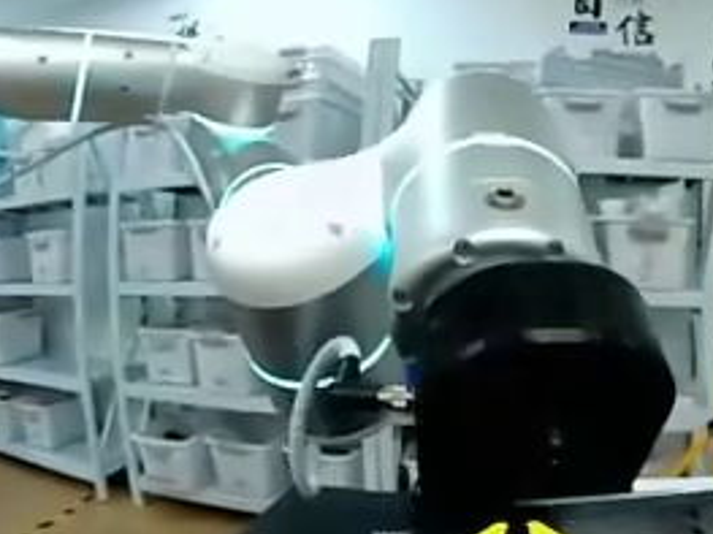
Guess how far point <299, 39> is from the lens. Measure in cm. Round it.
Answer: Estimated at 258 cm.
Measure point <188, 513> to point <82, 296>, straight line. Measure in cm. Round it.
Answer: Roughly 102 cm in a straight line.
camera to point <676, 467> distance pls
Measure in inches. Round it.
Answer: The camera is 59 in from point <676, 467>.
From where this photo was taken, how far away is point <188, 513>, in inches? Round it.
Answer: Looks like 88 in.
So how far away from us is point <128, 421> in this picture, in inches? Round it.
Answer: Its depth is about 92 in.
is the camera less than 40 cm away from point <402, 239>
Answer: yes
